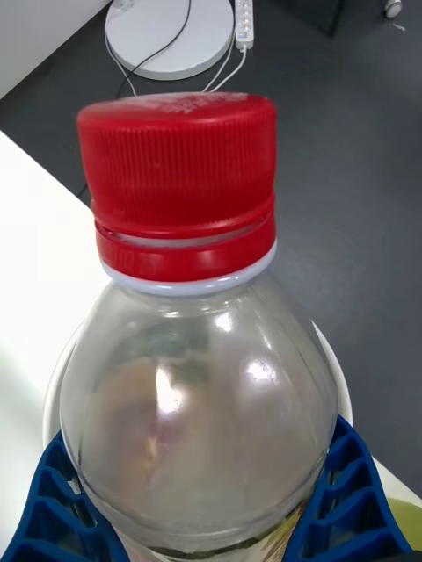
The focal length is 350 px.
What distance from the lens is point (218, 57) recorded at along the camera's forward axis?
4.895 ft

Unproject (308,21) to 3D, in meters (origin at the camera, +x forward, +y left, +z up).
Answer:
(1.560, -0.461, 1.202)

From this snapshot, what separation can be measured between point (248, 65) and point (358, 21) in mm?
552

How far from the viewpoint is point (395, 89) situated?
1.438 metres

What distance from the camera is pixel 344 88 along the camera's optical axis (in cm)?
145.2

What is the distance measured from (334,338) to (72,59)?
166.5cm

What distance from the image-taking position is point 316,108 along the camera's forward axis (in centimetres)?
143.0

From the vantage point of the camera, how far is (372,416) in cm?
110.2

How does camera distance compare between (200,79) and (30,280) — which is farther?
(200,79)

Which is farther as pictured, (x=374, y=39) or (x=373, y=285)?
(x=374, y=39)

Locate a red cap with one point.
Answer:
[175,175]

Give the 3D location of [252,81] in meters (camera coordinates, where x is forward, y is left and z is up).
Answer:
(1.483, -0.197, 0.879)

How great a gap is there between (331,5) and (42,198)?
1760 millimetres

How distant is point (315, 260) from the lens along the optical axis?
1254 millimetres

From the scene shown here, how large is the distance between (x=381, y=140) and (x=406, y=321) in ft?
2.417

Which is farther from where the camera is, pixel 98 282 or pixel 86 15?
pixel 86 15

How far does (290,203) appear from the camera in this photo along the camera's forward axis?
1.320 metres

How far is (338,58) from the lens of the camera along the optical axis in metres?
1.495
